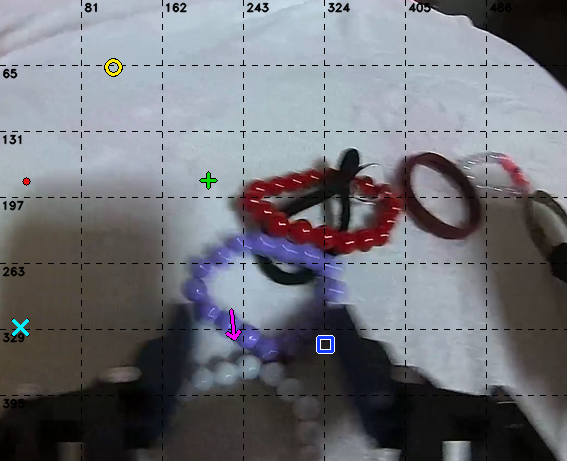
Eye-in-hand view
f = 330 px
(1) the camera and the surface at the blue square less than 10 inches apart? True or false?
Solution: true
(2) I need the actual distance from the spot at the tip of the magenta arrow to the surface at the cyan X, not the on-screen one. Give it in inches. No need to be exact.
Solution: 3 inches
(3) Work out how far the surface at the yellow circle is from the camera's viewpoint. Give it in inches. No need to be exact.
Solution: 8 inches
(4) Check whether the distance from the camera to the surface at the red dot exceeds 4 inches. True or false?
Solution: true
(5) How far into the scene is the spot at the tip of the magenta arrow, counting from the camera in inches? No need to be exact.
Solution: 4 inches
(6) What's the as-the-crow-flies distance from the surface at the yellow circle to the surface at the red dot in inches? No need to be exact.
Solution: 4 inches
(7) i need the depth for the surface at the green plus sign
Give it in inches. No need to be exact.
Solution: 6 inches
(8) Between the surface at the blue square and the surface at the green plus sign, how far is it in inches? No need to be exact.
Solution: 3 inches
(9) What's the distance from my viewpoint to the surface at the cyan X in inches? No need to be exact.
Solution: 4 inches
